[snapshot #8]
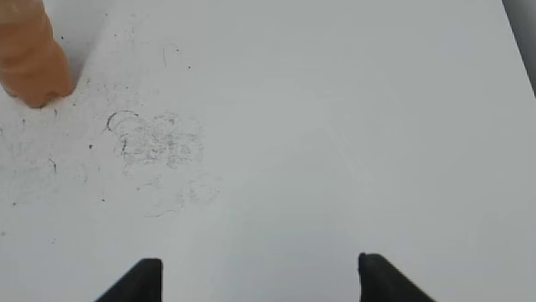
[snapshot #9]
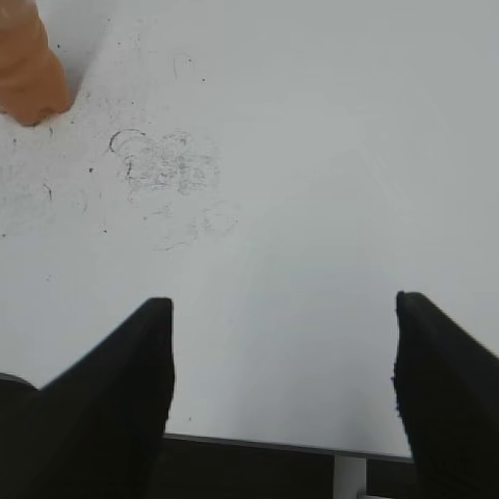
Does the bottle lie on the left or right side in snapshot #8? left
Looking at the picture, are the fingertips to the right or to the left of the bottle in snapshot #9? right
